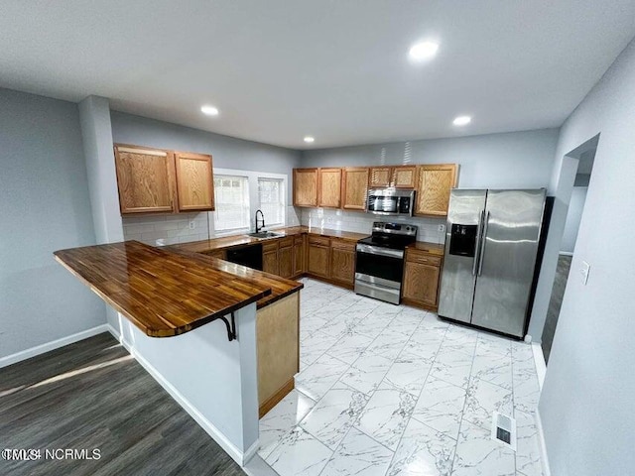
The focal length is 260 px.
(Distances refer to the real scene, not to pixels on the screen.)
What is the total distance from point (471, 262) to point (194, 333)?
10.2 feet

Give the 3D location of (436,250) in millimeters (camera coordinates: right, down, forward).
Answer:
(1659, 174, 3596)

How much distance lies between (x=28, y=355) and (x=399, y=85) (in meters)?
4.21

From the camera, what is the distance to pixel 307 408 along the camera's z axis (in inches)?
80.5

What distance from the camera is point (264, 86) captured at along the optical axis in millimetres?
2049

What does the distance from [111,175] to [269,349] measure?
2261 millimetres

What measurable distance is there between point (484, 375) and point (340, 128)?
125 inches

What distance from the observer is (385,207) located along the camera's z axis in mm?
4109

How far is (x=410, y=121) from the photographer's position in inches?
116

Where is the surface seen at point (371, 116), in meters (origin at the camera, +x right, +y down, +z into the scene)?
(0.59, -1.33, 2.81)

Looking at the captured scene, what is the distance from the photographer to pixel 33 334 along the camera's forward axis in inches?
100

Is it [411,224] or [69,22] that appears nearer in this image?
[69,22]

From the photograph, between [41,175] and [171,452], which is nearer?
[171,452]

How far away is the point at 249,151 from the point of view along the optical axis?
4.33m

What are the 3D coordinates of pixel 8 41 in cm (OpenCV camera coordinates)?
(-175, -112, 146)

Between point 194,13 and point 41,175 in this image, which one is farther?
point 41,175

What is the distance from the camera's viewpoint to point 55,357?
2561 millimetres

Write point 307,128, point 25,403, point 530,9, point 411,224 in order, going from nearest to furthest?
point 530,9 → point 25,403 → point 307,128 → point 411,224

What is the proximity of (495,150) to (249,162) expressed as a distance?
365 cm

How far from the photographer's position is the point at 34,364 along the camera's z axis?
246 centimetres

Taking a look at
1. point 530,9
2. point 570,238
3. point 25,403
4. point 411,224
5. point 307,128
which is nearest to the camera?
point 530,9

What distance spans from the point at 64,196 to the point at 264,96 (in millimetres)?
2262

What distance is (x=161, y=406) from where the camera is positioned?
6.62 feet
